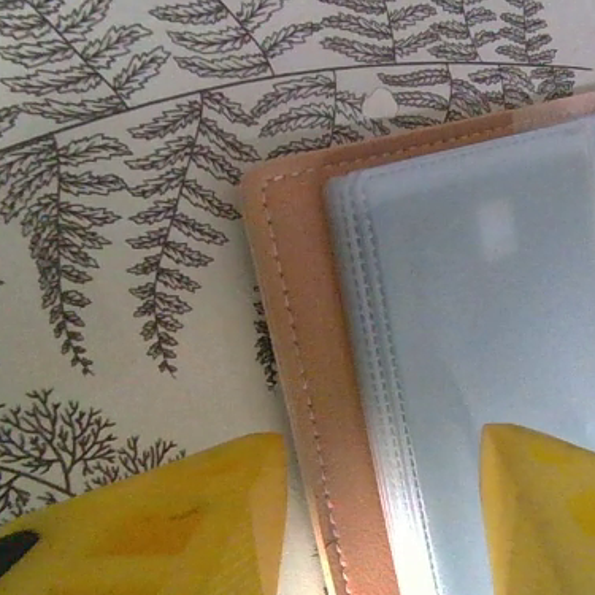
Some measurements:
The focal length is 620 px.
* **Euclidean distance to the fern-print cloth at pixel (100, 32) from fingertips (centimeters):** 7.7
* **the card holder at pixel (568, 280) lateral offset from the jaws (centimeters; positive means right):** 3.8
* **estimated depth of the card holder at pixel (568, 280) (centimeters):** 12.5
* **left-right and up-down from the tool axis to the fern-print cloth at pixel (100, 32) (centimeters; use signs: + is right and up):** [-4.3, 5.9]
